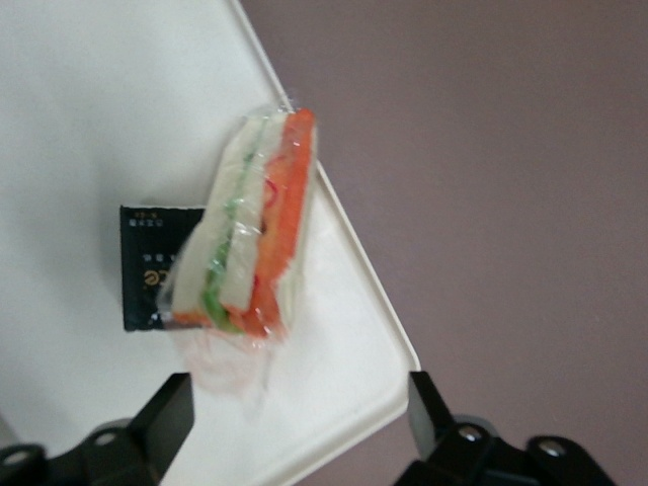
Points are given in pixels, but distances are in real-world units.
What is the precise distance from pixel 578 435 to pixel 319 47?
386mm

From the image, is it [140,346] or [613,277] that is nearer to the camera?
[140,346]

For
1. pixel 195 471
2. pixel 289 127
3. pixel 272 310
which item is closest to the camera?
pixel 272 310

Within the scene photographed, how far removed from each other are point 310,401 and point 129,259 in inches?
6.18

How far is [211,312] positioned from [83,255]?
130mm

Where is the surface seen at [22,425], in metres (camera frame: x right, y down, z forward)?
(-0.190, 0.113, 0.241)

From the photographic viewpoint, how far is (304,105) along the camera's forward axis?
26.3cm

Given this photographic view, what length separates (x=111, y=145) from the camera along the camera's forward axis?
0.239 meters

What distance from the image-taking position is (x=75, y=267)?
0.788 feet

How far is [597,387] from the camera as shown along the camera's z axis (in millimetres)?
340

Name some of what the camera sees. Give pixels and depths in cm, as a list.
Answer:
- sandwich [245,242]: 17.1 cm
- small black packet [153,265]: 22.6 cm
- tray [92,112]: 23.5 cm

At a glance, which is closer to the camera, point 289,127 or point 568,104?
point 289,127

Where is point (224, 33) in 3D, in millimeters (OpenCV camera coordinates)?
(-67, -134, 248)

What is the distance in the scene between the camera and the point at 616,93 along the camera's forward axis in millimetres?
316

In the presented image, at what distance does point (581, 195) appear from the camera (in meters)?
0.318

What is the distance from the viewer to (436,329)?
11.82 inches

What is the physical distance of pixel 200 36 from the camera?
0.803ft

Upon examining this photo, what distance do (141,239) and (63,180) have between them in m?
0.065
